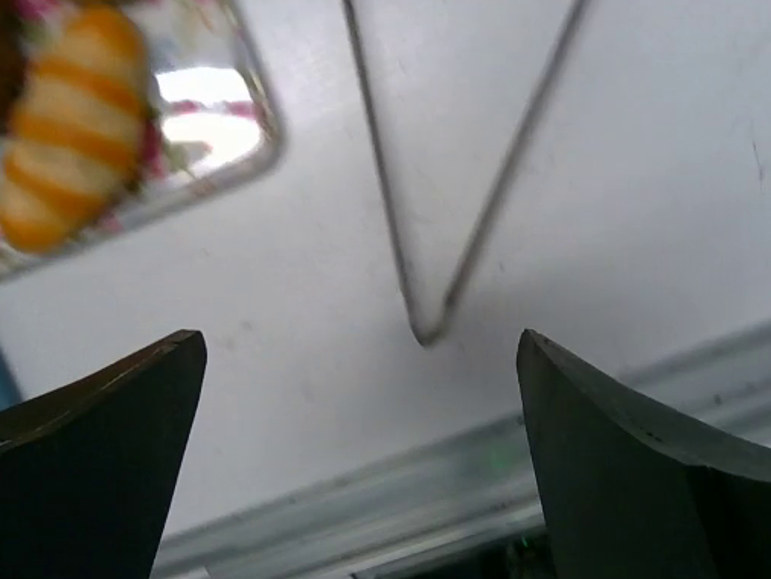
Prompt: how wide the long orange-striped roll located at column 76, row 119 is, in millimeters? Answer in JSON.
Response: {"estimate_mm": 62}

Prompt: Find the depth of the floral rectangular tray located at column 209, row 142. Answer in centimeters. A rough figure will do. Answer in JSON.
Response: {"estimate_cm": 32}

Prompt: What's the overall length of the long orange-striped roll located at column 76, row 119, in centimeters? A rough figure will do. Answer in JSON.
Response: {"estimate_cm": 12}

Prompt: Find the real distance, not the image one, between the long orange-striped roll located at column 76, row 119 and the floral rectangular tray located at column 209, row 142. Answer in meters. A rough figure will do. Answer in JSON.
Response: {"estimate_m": 0.06}

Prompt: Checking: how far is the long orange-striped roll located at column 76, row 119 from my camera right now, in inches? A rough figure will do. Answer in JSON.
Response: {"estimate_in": 11}

